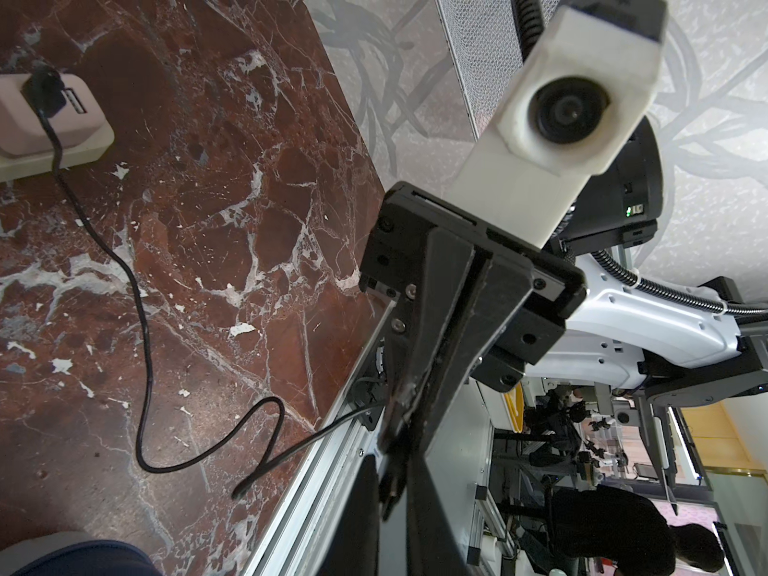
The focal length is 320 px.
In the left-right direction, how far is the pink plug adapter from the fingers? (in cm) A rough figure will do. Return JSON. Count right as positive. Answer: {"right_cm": -17}
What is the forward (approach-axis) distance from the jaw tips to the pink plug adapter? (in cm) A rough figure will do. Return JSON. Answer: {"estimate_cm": 14}
